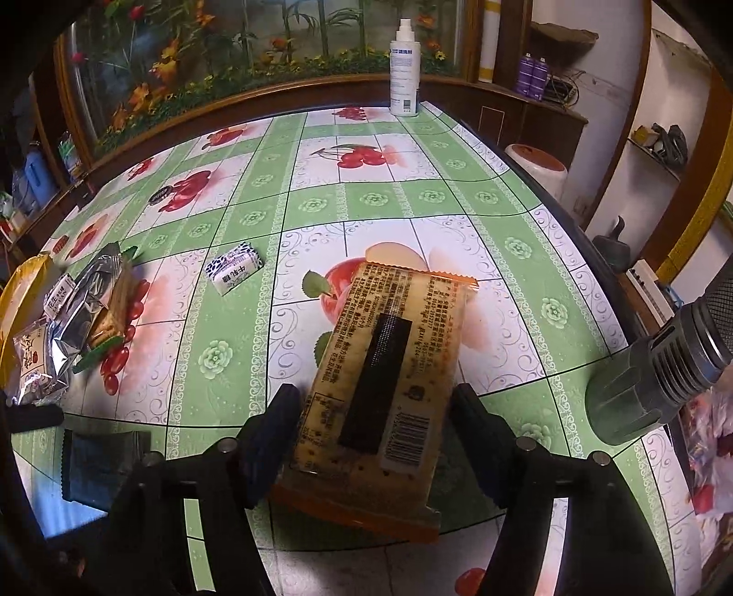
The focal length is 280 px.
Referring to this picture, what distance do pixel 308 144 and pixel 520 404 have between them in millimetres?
337

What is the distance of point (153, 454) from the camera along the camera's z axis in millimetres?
61

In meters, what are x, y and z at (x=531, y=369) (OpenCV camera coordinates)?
(0.082, 0.028, 0.129)

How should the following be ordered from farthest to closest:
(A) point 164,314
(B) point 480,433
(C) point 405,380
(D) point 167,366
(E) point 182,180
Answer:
(E) point 182,180 > (A) point 164,314 > (D) point 167,366 > (C) point 405,380 > (B) point 480,433

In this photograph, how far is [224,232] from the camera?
0.643ft

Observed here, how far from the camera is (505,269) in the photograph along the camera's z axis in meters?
0.170

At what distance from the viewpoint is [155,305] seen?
15.4 centimetres

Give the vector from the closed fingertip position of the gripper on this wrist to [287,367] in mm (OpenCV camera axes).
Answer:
(-43, -11, 2)

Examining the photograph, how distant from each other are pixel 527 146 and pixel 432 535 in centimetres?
126.4

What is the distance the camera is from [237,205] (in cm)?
21.8

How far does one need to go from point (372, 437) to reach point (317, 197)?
7.53 inches

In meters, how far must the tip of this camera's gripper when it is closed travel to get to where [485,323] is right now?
0.070

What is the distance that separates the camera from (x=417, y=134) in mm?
310

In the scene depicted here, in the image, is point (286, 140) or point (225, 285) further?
point (286, 140)

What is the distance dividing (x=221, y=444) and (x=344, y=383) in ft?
0.168

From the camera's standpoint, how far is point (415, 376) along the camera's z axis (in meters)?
0.107

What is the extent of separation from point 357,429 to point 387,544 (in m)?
0.053

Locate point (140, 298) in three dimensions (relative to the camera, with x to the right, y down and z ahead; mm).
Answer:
(-175, -13, 158)

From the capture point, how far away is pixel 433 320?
0.121 m

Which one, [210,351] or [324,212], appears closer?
[210,351]

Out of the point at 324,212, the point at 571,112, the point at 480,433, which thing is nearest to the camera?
the point at 480,433

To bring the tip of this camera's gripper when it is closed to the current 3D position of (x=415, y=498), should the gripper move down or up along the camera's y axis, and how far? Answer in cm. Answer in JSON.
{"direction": "down", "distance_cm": 2.5}

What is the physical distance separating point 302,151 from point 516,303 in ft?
0.910

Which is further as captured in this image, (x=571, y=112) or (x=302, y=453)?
(x=571, y=112)

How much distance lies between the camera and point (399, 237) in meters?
0.185

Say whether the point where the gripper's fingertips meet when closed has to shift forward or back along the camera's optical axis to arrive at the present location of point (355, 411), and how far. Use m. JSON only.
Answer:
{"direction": "back", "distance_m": 0.030}

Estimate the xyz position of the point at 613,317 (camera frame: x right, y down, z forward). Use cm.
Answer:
(16.0, 0.1, 13.9)
